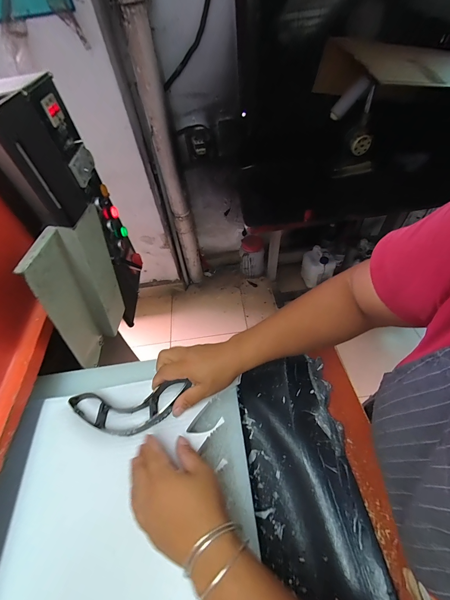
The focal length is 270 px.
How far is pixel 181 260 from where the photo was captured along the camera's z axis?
184.1cm

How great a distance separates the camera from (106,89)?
100.1 cm

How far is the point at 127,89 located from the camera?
1094mm

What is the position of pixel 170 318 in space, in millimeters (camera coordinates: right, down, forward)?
(-384, 129, 1879)

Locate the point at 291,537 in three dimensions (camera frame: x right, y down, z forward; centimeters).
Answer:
(8.4, 30.1, 33.8)

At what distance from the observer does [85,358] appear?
1.724 feet

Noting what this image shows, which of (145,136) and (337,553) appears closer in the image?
(337,553)

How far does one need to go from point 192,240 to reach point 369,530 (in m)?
1.656

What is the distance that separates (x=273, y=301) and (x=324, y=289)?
1.499m

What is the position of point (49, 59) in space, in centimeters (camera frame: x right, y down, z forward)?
(-60.8, -83.2, 92.5)

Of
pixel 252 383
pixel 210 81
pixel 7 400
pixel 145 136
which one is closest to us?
pixel 7 400

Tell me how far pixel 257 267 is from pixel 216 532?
1.746m

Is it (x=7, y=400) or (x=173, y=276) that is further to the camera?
(x=173, y=276)

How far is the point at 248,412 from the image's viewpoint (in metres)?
0.440

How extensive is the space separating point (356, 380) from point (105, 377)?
1362 mm

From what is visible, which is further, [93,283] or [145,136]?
[145,136]

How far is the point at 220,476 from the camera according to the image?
1.164ft

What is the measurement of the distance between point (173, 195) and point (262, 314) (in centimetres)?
93.7

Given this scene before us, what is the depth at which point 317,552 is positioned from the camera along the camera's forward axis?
0.323 metres

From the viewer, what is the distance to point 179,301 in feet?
6.373

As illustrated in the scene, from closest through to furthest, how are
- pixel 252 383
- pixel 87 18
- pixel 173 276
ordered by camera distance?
pixel 252 383 → pixel 87 18 → pixel 173 276

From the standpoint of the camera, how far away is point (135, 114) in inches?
46.45

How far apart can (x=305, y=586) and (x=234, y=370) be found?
0.835ft
